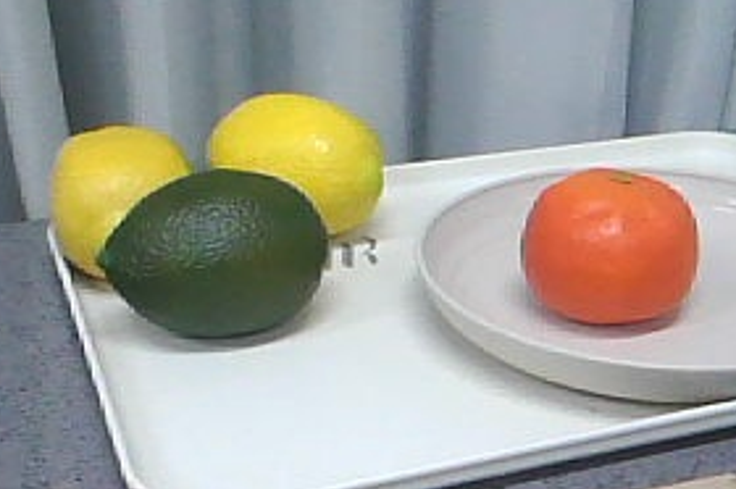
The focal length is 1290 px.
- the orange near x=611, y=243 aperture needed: 69 millimeters
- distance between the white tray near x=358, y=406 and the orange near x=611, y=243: 114 millimeters
